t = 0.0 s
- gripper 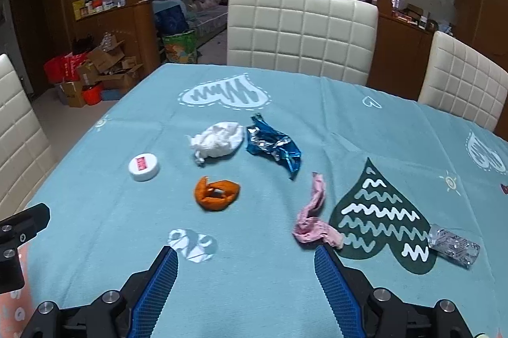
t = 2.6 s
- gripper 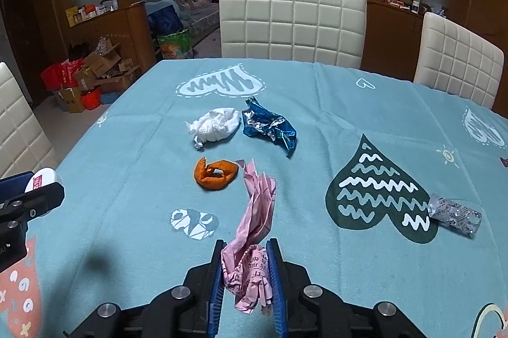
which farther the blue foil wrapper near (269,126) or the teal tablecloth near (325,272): The blue foil wrapper
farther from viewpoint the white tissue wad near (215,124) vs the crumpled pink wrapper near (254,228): The white tissue wad
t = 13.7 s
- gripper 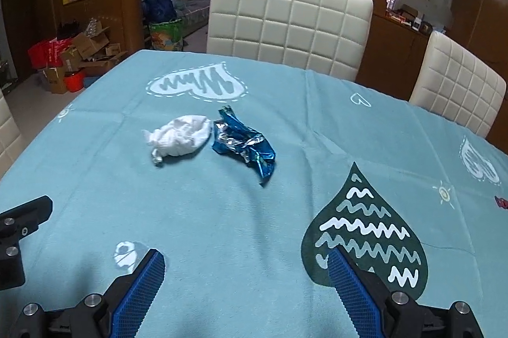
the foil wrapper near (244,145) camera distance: 246mm
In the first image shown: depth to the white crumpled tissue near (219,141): 288mm
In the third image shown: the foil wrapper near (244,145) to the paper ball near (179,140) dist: 67mm
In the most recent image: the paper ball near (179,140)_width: 41mm
